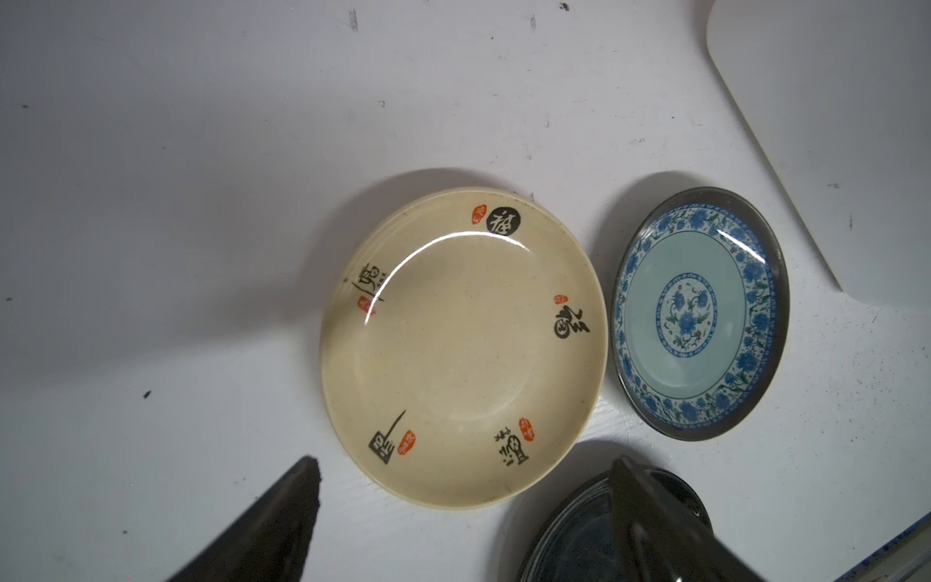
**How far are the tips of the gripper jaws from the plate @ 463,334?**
90 millimeters

